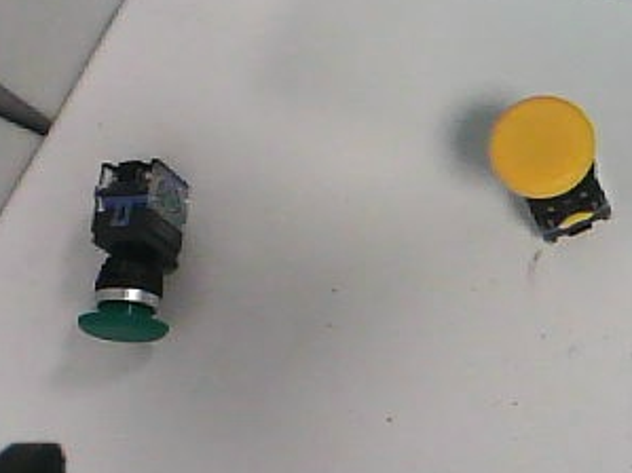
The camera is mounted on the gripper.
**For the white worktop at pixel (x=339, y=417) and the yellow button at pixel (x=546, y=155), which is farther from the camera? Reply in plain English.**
Probably the white worktop.

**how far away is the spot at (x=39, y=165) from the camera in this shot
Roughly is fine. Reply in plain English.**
I'd estimate 519 millimetres.

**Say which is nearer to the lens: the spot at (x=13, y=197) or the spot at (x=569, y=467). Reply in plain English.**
the spot at (x=569, y=467)

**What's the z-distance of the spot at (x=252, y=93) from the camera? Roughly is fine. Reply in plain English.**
The spot at (x=252, y=93) sits about 493 millimetres away.

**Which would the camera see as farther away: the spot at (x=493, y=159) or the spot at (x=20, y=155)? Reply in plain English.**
The spot at (x=20, y=155) is the more distant one.

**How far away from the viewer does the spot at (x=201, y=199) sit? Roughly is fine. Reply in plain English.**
486 millimetres or so.

